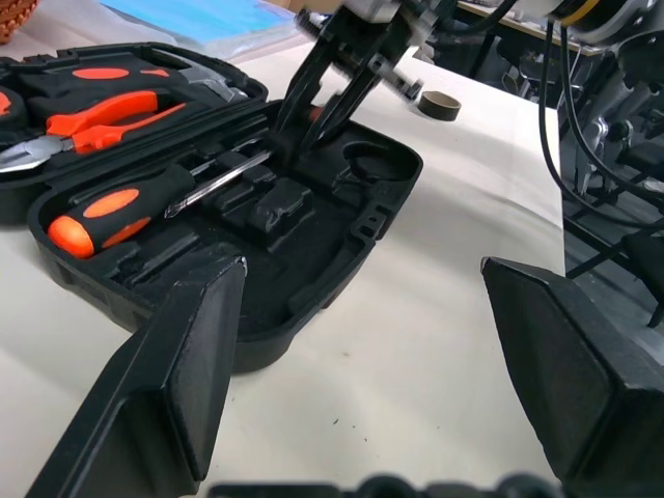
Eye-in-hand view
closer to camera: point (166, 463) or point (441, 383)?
point (166, 463)
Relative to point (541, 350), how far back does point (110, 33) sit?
about 12.3 inches
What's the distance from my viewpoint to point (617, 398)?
about 2.3 inches
